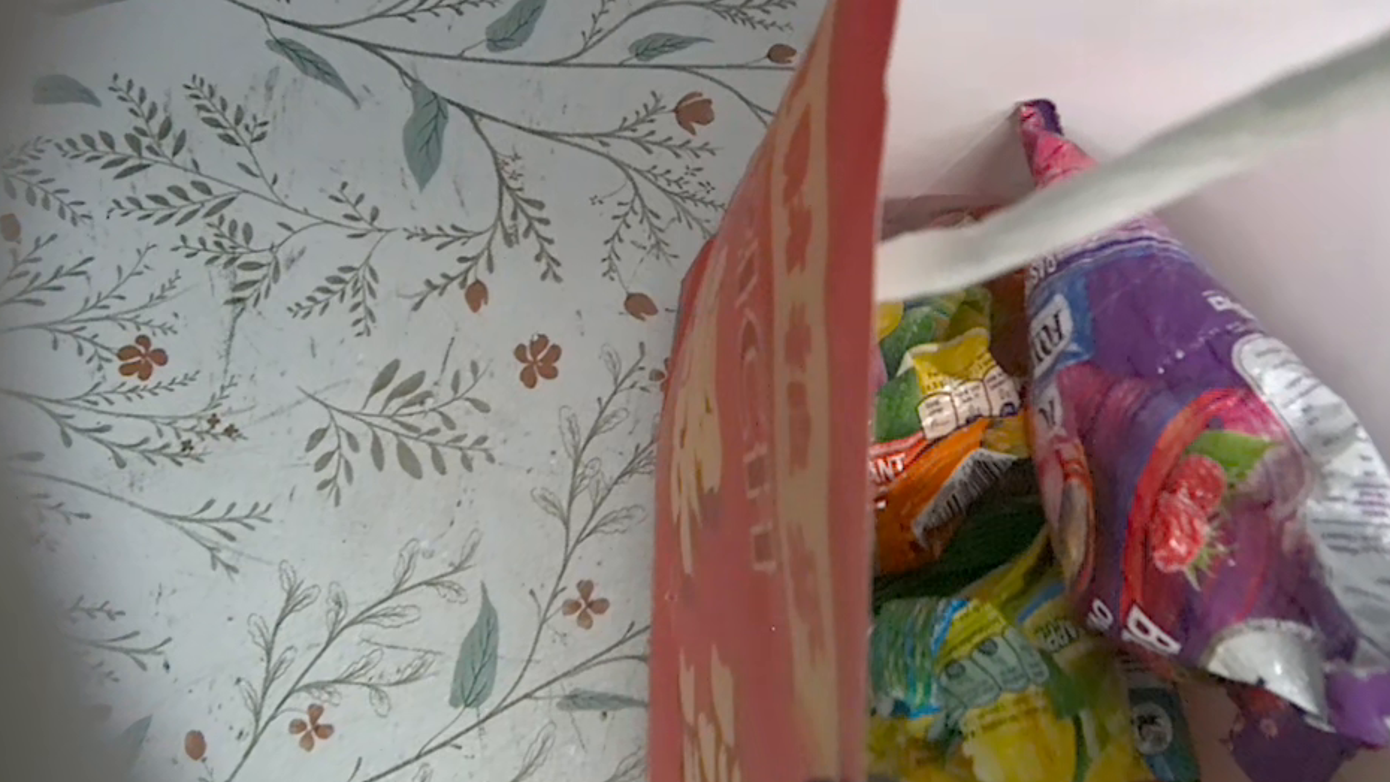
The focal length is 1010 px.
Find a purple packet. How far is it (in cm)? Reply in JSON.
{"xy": [1238, 537], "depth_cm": 18.1}
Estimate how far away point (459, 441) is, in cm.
34.1
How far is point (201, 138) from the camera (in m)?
0.357
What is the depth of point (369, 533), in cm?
32.9
